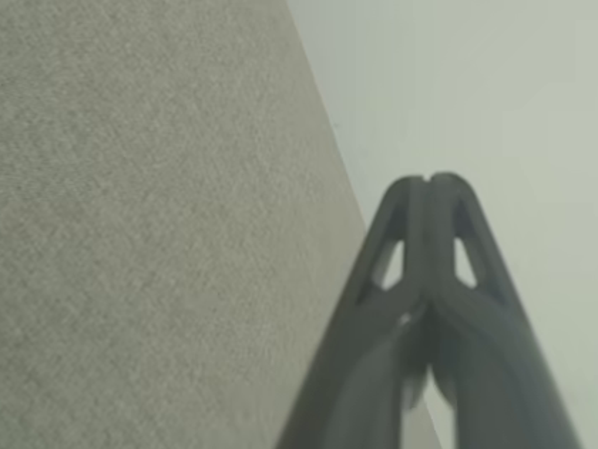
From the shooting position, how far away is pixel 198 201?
0.284 m

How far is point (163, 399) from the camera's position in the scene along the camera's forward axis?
10.02 inches

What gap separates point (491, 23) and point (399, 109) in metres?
0.122

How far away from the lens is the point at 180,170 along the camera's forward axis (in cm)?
27.5

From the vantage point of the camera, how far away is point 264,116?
13.65 inches

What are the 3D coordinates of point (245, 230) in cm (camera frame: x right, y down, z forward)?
(-2.2, 0.1, 31.6)

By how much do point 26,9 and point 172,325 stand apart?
0.113 meters

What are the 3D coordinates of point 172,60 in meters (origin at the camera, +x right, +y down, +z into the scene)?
(-0.047, -0.063, 0.279)

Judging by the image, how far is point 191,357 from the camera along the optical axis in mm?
272

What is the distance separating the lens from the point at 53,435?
21.1cm

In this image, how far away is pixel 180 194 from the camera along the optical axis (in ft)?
0.897

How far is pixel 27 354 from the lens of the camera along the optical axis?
20.4 cm

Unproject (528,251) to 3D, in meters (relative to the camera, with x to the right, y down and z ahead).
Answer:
(0.244, 0.030, 0.731)

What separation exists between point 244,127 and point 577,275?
0.534m

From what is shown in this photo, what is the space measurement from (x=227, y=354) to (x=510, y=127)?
433mm

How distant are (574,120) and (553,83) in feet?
0.149

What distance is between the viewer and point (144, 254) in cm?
25.2
